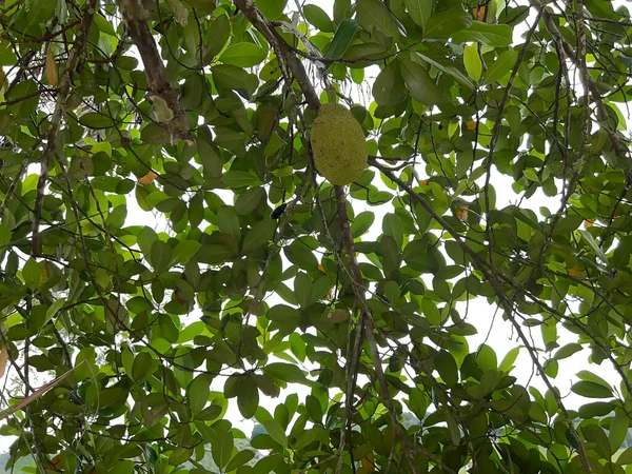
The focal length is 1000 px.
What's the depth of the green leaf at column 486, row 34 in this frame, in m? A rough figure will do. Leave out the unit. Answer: 2.26
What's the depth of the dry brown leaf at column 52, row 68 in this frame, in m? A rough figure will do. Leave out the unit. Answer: 2.52
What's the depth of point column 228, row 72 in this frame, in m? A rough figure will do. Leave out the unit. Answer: 2.51
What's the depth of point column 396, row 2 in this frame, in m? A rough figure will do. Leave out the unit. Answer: 2.42
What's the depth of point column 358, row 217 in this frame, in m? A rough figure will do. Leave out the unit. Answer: 2.89
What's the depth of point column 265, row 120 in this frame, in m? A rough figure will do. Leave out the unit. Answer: 2.60
